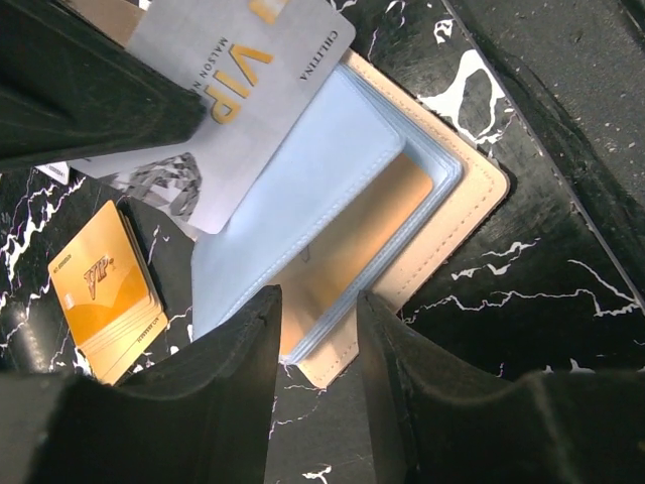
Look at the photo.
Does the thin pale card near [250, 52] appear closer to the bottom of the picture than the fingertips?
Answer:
No.
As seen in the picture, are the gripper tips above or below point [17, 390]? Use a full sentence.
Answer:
In the picture, the gripper tips are above point [17, 390].
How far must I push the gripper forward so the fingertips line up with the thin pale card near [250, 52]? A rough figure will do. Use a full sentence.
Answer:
Along where the gripper points, the separation between its tips and the thin pale card near [250, 52] is 5 cm.
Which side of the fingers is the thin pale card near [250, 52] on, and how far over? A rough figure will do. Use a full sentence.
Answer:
For the fingers to line up with the thin pale card near [250, 52], the hand should shift 2 cm to the left.
